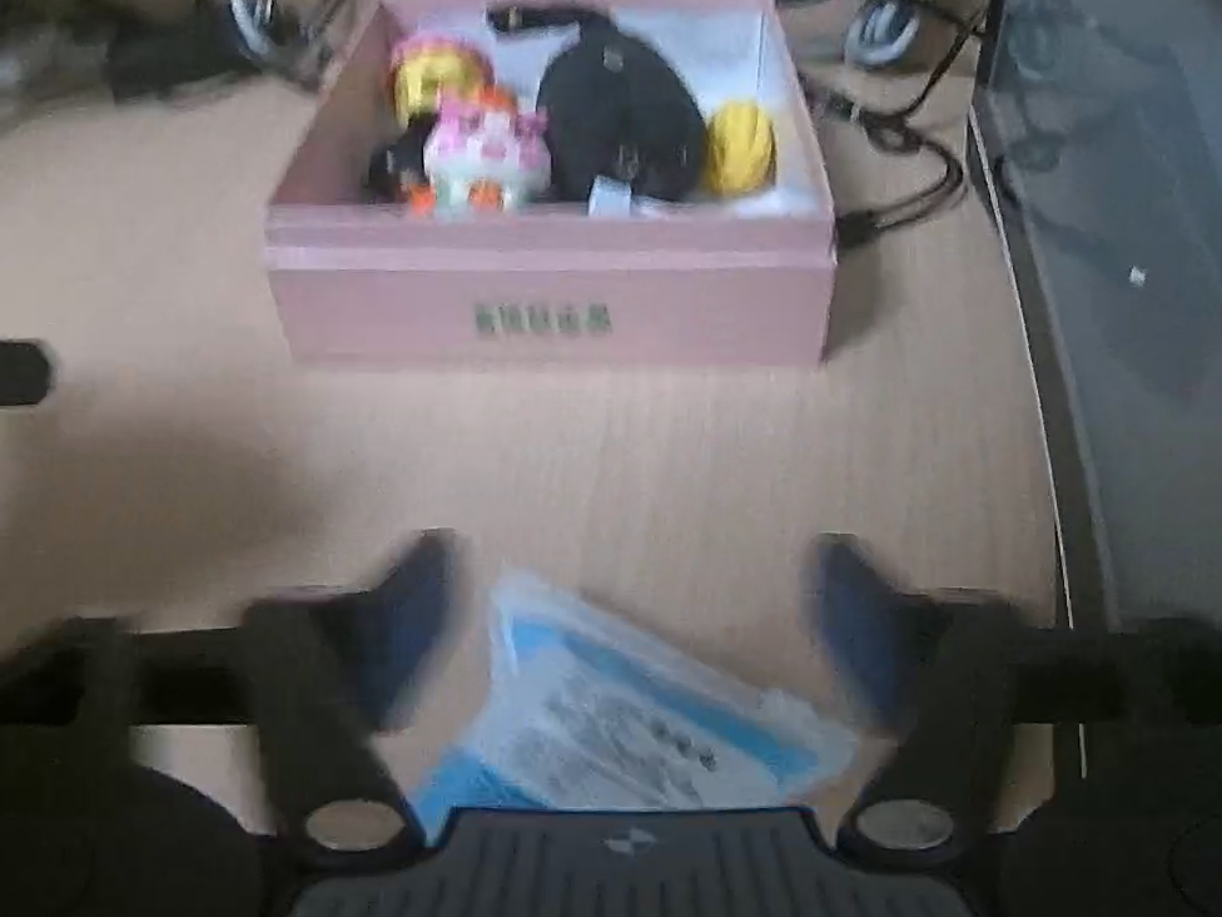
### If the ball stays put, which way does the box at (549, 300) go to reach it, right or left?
right

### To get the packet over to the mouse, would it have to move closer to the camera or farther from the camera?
farther

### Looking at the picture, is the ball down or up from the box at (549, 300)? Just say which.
up

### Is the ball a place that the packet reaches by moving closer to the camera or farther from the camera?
farther

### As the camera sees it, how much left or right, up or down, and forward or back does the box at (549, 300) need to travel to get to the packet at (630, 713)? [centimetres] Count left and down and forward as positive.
[-2.7, +11.2, -7.5]

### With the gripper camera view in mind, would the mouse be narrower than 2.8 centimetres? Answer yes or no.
No.

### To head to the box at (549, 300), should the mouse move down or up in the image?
down

